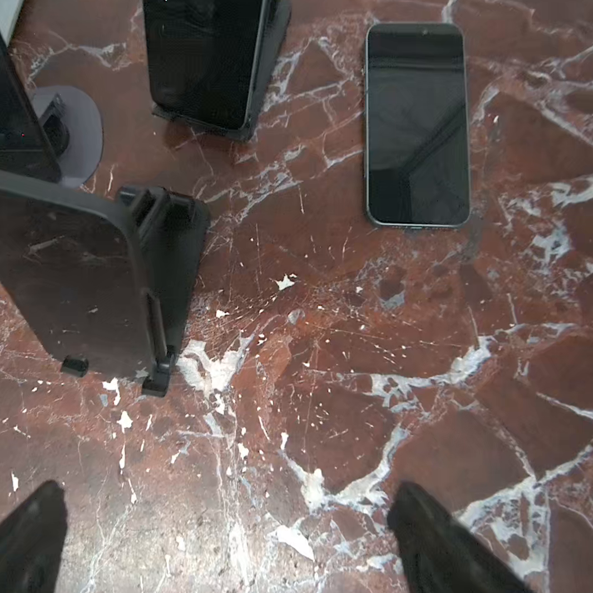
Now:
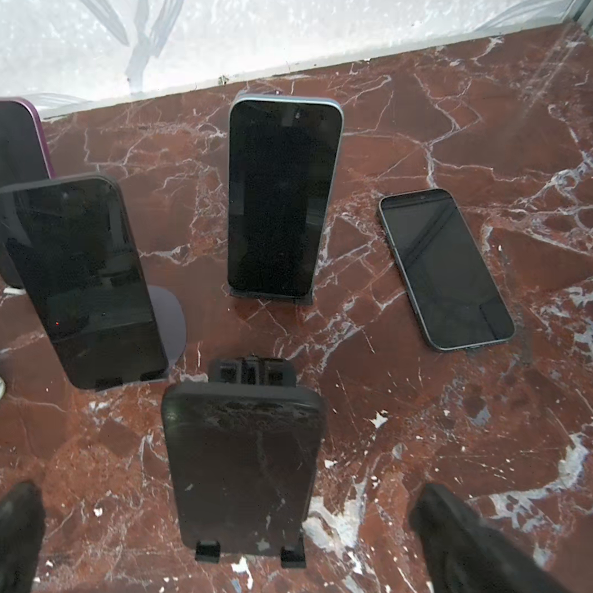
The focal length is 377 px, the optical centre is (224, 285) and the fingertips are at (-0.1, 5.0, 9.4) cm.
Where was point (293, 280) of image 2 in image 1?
[226, 110]
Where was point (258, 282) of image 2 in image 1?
[185, 105]
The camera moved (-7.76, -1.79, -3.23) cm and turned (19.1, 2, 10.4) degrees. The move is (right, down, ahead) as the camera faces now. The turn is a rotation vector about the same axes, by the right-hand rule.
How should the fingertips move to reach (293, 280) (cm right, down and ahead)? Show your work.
Match in image 1: (226, 110)
Lens distortion: small
Without the rotation = (226, 110) rotated by (-19.1, -2, -10.4) degrees = (195, 249)
Parallax in x = 195 - 293 = -98 px
Pixels from centre = 195 - 224 = -29 px
Depth = (focal length · move right - pixels from centre · move ahead) / parallax = (377 · (-7.76) - (-29) · (-3.23)) / (-98) = (-2925.52 - 93.67) / (-98) = -3019.19 / (-98) = 30.8 cm
Right of the camera = (x - centre x) · depth / focal length = (293 - 224) · 30.8 / 377 = 5.6 cm
Down from the camera = (y - centre y) · depth / focal length = (280 - 285) · 30.8 / 377 = -0.4 cm
Offset = (right, down, depth) - fingertips = (5.6, -0.4, 30.8) - (-0.1, 5.0, 9.4) = (5.7, -5.4, 21.4) cm
Would closing now pinch that exact spot? no
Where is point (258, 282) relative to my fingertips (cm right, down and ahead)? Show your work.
Match in image 1: (185, 105)
Lens distortion: small
Without the rotation = (185, 105) rotated by (-19.1, -2, -10.4) degrees = (157, 251)
Parallax in x = 157 - 258 = -101 px
Pixels from centre = 157 - 224 = -67 px
Depth = (focal length · move right - pixels from centre · move ahead) / parallax = (377 · (-7.76) - (-67) · (-3.23)) / (-101) = (-2925.52 - 216.41) / (-101) = -3141.93 / (-101) = 31.1 cm
Right of the camera = (x - centre x) · depth / focal length = (258 - 224) · 31.1 / 377 = 2.8 cm
Down from the camera = (y - centre y) · depth / focal length = (282 - 285) · 31.1 / 377 = -0.2 cm
Offset = (right, down, depth) - fingertips = (2.8, -0.2, 31.1) - (-0.1, 5.0, 9.4) = (2.9, -5.2, 21.7) cm
Would closing now pinch that exact spot? no
